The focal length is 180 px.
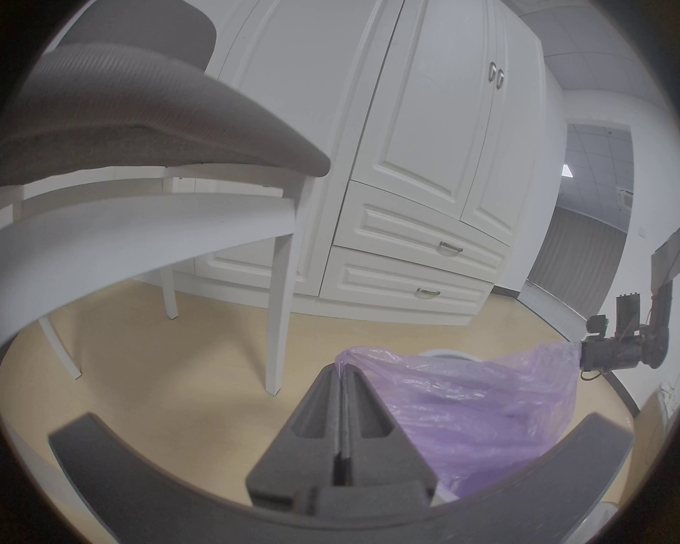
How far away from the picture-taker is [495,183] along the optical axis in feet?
1.63

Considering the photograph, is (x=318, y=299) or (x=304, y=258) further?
(x=318, y=299)

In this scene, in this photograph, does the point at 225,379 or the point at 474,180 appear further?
the point at 474,180

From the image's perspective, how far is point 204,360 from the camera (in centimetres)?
34.3

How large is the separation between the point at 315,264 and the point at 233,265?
0.805 feet

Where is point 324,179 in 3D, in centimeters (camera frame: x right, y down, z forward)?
(-3.9, -23.9, 43.5)

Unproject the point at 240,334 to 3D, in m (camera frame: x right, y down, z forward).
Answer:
(-0.274, 0.169, 0.456)

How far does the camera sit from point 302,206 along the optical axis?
0.649 ft

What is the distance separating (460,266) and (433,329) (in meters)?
0.29

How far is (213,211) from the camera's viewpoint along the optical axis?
9.6 centimetres

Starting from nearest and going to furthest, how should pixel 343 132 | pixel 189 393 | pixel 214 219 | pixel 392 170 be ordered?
pixel 214 219, pixel 189 393, pixel 343 132, pixel 392 170

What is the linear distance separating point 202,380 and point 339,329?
0.42 metres

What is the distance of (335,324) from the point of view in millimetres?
617

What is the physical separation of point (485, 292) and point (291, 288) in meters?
0.89

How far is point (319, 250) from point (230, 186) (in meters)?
0.30

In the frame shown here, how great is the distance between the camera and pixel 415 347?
59.3 centimetres

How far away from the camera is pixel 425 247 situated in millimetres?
562

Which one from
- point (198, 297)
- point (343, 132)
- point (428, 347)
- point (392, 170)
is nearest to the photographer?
point (343, 132)

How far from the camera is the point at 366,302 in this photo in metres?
0.63

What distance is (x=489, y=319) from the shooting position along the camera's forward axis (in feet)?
3.18

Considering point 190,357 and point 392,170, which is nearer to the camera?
point 190,357

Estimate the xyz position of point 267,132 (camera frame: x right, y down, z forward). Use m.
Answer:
(-0.040, -0.079, 0.084)

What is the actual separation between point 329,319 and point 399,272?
0.29 m
